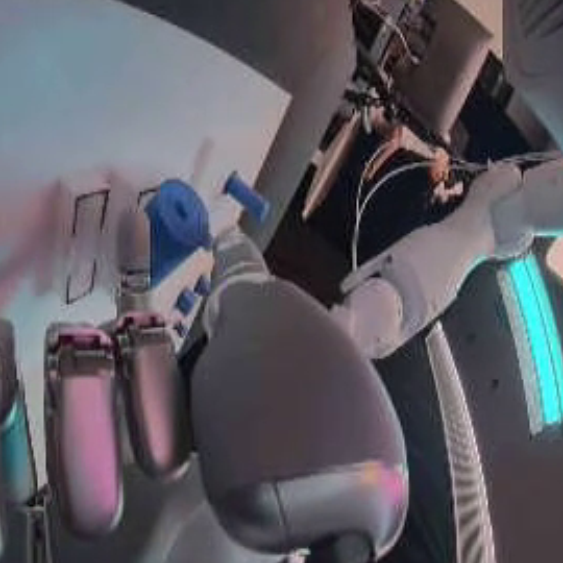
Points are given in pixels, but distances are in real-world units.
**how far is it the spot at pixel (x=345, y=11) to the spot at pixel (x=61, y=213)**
399 mm

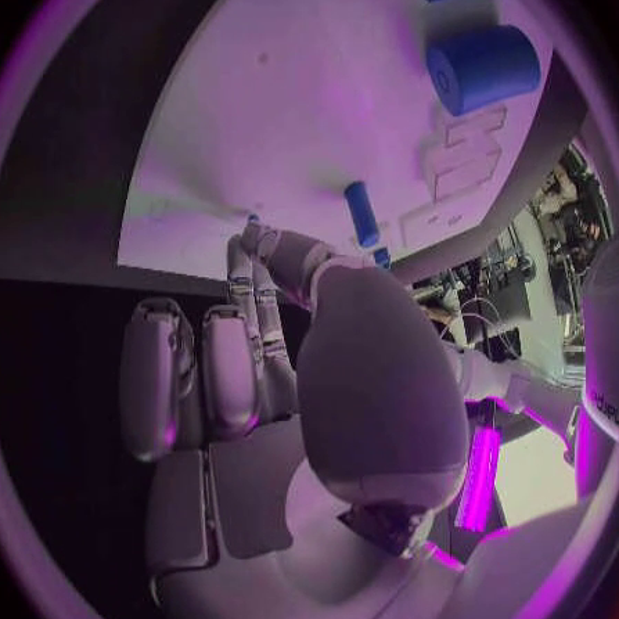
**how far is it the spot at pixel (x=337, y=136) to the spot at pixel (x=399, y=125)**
44 mm

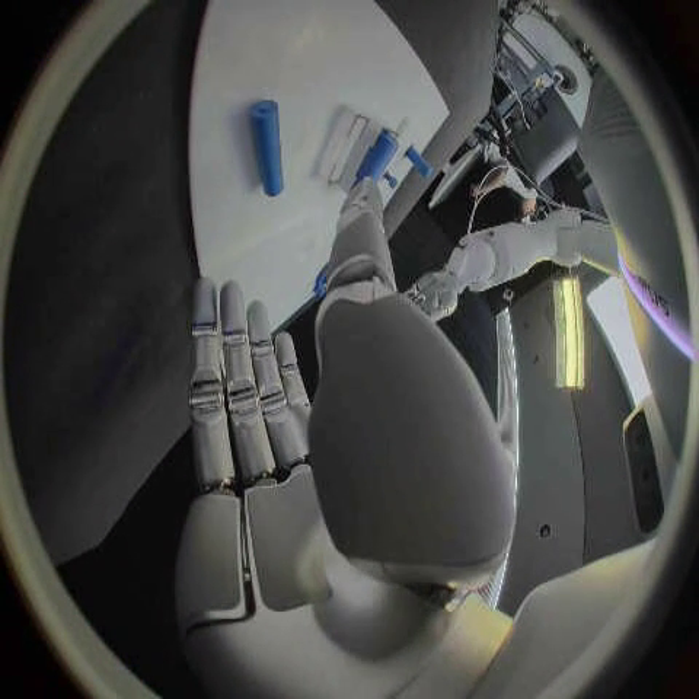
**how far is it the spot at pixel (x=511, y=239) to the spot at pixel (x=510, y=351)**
2694 mm

